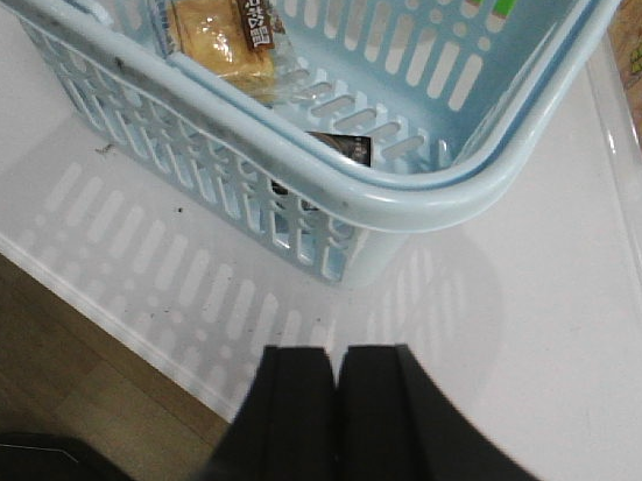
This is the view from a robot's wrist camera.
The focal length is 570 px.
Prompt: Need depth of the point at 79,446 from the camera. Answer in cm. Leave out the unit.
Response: 113.2

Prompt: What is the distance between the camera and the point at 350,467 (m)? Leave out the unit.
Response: 0.080

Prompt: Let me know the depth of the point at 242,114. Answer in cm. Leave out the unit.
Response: 22.2

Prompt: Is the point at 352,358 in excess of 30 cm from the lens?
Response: no

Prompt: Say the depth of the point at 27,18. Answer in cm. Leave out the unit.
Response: 25.0

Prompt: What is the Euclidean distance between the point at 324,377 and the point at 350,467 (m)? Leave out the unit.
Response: 0.022

